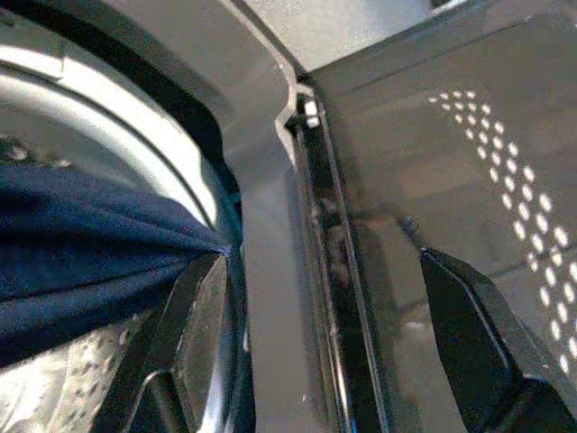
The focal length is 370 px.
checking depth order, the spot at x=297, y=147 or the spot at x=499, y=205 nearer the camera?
the spot at x=499, y=205
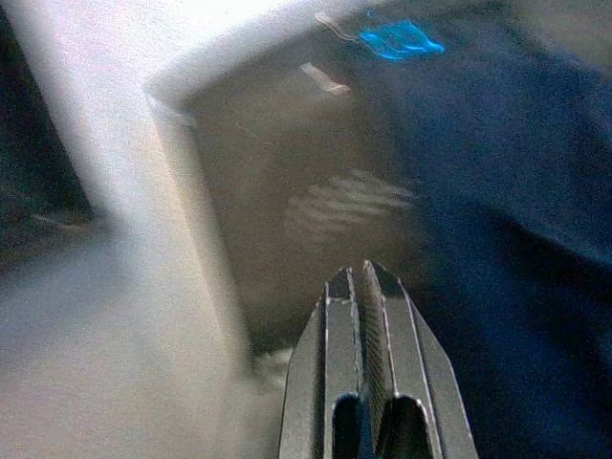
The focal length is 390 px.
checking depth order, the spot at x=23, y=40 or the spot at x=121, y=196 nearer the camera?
the spot at x=23, y=40
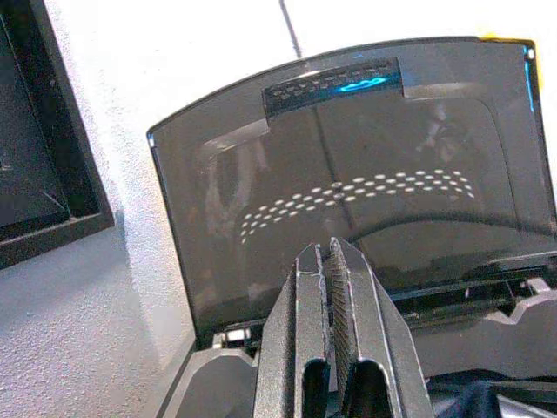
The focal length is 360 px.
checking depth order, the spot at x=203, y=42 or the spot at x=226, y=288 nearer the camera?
the spot at x=226, y=288
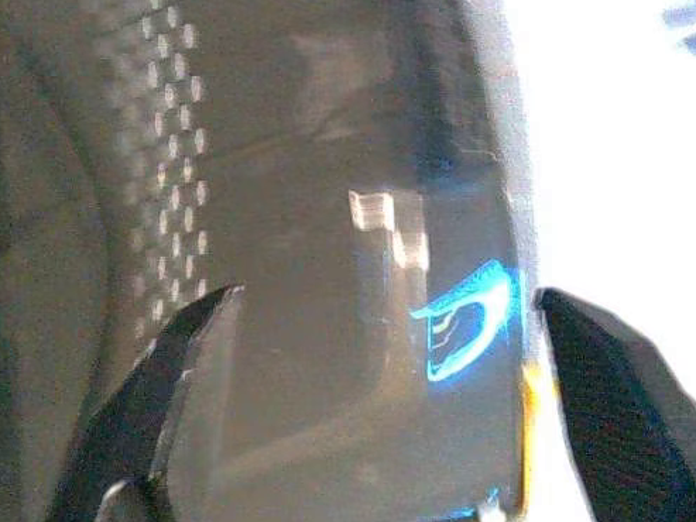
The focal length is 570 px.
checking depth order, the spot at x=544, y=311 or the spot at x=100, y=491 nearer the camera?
the spot at x=100, y=491
